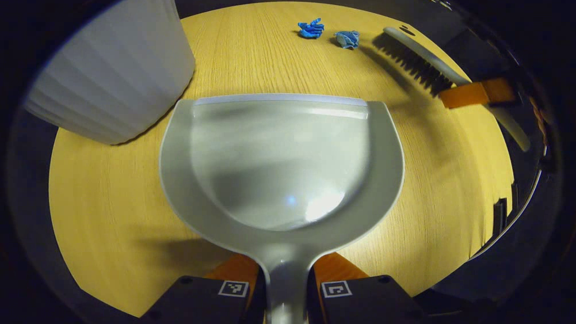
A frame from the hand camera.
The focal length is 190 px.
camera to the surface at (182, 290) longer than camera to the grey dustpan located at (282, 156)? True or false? false
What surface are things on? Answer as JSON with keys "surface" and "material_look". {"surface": "table", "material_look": "light wood"}
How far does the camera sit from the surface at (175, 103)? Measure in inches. approx. 7.4 inches
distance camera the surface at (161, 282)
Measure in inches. approx. 5.1 inches
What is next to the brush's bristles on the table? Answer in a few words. Two crumpled blue pieces
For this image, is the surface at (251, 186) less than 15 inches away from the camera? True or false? true
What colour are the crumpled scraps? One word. Blue
